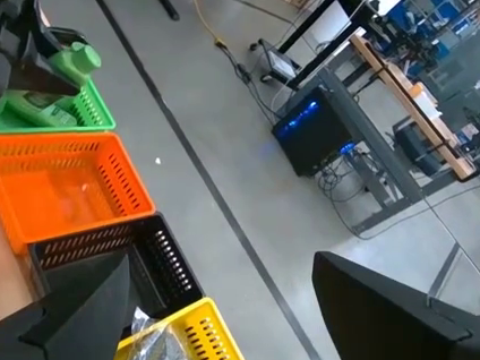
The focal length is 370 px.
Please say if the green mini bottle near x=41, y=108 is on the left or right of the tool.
Left, judging by the image.
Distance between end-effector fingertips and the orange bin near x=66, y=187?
That's about 13.8 in.
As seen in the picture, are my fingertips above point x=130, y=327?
Yes.
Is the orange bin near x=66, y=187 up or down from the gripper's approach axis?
The gripper should go down.
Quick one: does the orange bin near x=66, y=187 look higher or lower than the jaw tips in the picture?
In the picture, the orange bin near x=66, y=187 appears higher than the jaw tips.
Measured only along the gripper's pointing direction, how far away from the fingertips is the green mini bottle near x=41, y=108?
The green mini bottle near x=41, y=108 is 13.5 in ahead.
